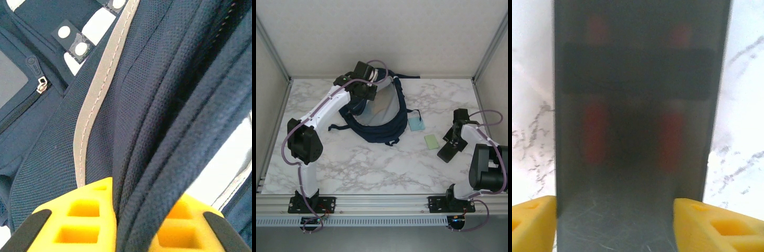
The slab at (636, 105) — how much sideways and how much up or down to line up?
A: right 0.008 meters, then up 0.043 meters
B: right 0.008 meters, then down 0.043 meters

A

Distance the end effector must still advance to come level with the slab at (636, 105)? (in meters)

0.015 meters

